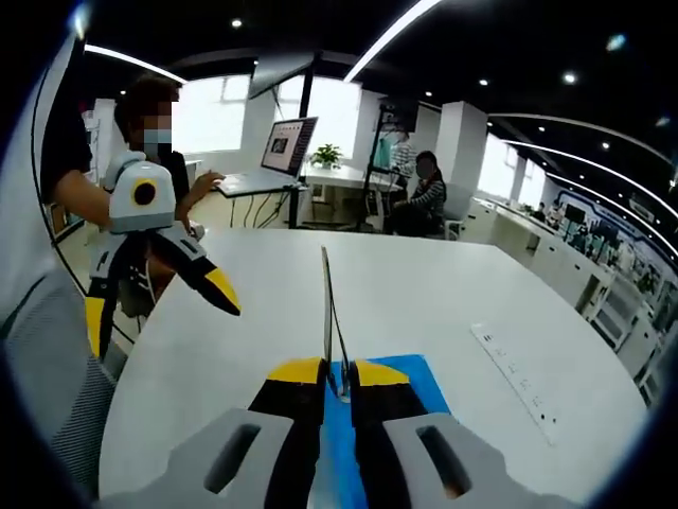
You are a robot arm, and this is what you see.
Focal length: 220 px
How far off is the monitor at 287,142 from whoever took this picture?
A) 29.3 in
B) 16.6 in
A
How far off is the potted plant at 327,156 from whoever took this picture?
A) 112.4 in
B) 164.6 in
A
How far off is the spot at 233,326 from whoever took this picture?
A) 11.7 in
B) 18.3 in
A
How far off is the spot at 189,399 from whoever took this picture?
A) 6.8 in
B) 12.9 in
A
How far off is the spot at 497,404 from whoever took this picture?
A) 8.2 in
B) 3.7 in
A
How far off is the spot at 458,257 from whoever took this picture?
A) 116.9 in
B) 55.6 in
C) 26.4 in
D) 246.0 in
C
